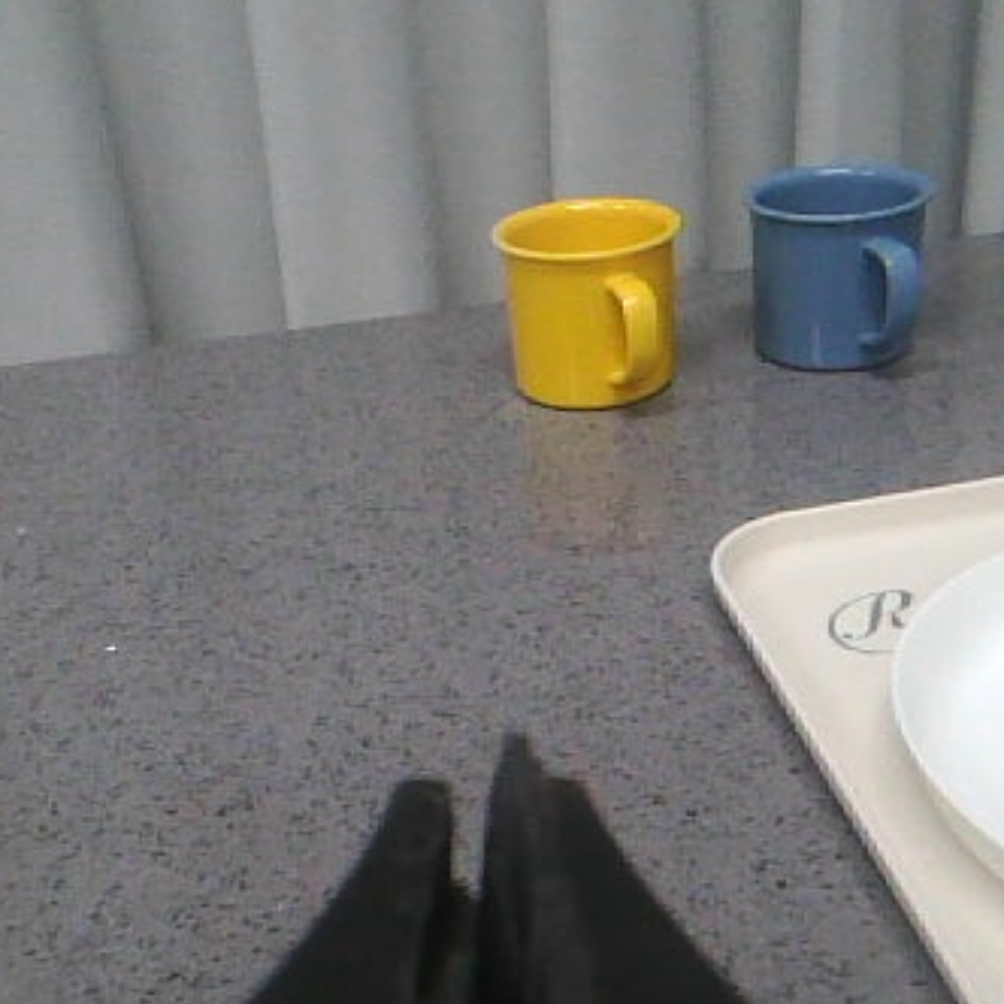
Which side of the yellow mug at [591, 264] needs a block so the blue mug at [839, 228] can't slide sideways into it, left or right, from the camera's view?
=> Right
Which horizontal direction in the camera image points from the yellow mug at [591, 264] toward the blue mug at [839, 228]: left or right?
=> Right
